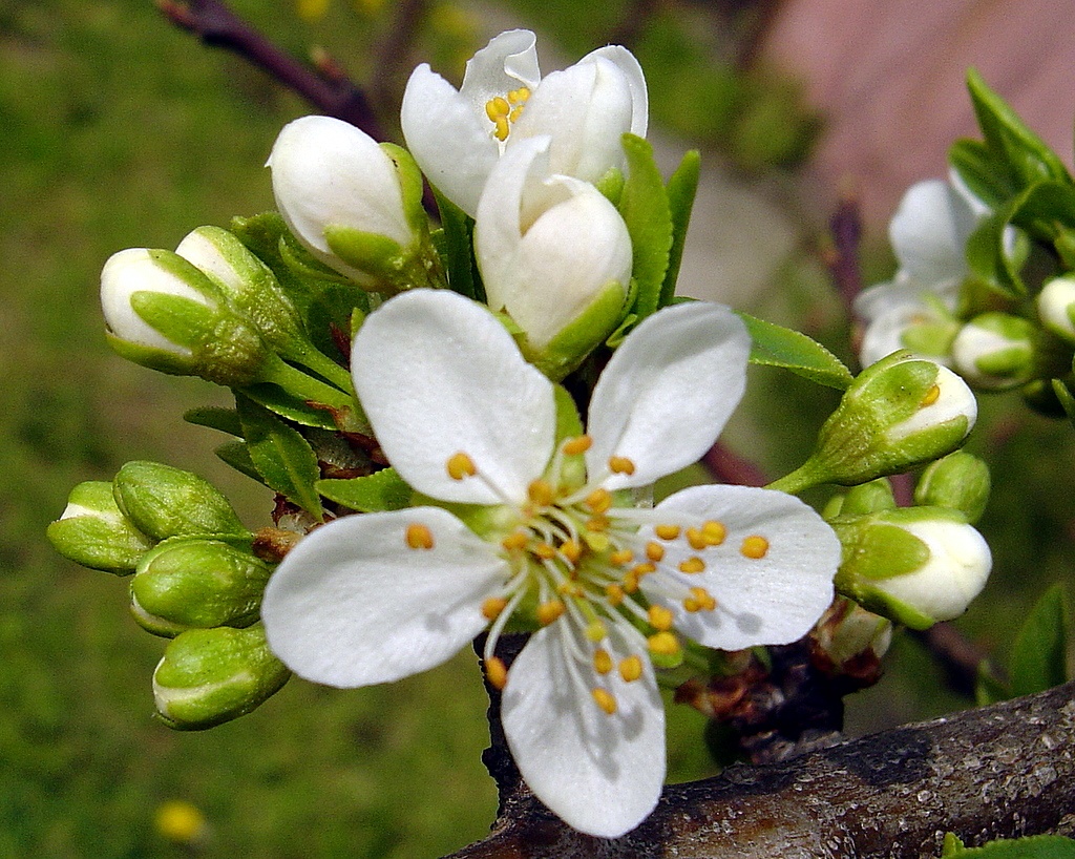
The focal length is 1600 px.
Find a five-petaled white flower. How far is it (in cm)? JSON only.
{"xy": [550, 540], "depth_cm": 7.2}
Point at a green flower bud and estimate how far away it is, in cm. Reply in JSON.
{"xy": [888, 422], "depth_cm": 7.7}
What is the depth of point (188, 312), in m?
0.075
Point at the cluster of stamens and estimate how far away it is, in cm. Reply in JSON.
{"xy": [592, 571], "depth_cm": 7.4}
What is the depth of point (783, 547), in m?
0.071
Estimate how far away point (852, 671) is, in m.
0.089
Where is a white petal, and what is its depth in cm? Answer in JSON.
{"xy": [379, 598], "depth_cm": 6.7}
